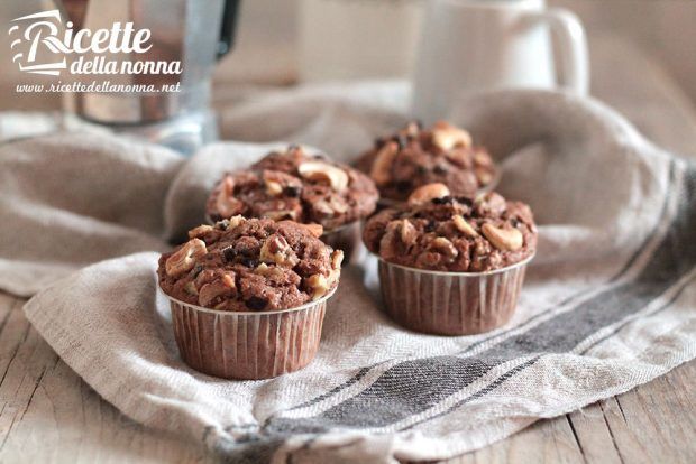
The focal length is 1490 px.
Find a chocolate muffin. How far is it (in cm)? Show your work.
Pixel: (249, 295)
Opposite edges: (175, 328), (341, 254)
Size in pixels = √((341 − 175)² + (328 − 254)²) = 182 px
Physical size ≈ 7.2 cm
Depth = focal length × physical size / size in pixels = 1490 × 7.2 / 182 = 58.9 cm
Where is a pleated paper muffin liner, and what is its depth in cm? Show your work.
Pixel: (248, 340)
Opposite edges: (176, 340), (320, 337)
Size in pixels = √((320 − 176)² + (340 − 337)²) = 144 px
Physical size ≈ 5.7 cm
Depth = focal length × physical size / size in pixels = 1490 × 5.7 / 144 = 59.0 cm
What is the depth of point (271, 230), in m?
0.600
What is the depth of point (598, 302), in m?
0.676
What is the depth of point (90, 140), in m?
0.696
